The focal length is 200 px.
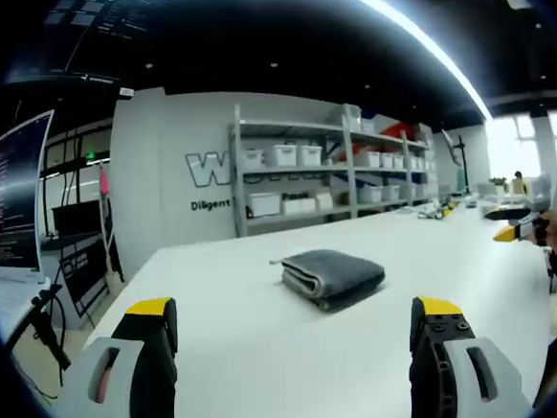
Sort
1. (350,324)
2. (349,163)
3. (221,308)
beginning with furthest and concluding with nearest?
1. (349,163)
2. (221,308)
3. (350,324)

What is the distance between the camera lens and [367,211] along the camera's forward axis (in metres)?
3.425

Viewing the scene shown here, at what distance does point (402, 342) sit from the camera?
0.191 meters

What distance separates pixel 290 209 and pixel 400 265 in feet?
7.206

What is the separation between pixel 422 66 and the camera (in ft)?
6.398

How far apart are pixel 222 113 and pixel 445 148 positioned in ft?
18.599

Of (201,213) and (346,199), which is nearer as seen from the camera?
(201,213)

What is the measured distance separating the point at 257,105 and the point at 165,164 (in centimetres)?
160.2

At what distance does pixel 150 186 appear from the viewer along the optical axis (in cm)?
219.4

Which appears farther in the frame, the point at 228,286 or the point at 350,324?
the point at 228,286

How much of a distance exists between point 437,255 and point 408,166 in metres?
3.499

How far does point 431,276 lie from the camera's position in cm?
34.7

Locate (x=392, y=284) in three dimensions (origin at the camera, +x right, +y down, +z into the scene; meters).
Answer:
(0.243, 0.162, 0.364)

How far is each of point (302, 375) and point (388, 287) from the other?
0.895ft

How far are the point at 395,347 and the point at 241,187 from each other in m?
2.045

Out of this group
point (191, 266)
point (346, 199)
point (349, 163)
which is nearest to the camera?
point (191, 266)

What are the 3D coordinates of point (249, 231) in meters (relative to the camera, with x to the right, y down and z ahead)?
(-0.400, 0.305, 2.747)

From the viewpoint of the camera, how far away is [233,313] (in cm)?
33.5

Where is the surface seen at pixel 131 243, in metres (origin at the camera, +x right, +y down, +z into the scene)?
(-1.871, 0.419, 2.056)

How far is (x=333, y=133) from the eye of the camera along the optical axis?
111.83 inches

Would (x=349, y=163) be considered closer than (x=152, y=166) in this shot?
No

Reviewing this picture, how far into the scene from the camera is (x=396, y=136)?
4036mm

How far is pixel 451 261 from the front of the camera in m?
0.384
